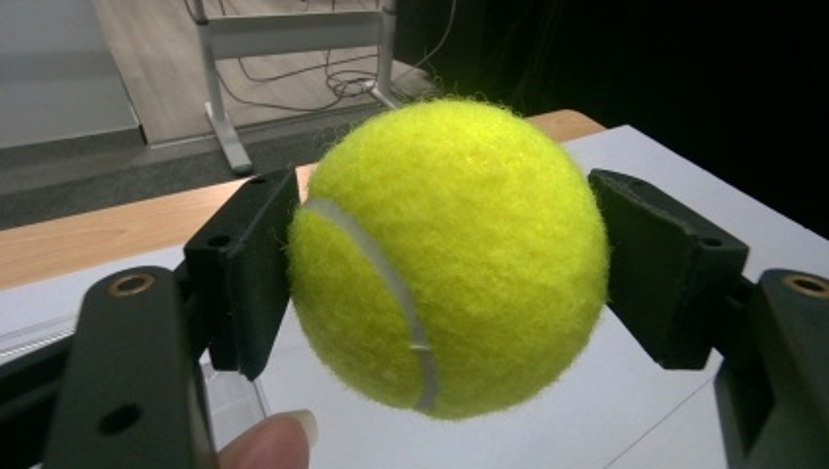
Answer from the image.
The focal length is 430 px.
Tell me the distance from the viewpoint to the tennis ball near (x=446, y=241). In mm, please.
76 mm
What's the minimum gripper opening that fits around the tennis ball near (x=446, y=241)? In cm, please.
6.8 cm
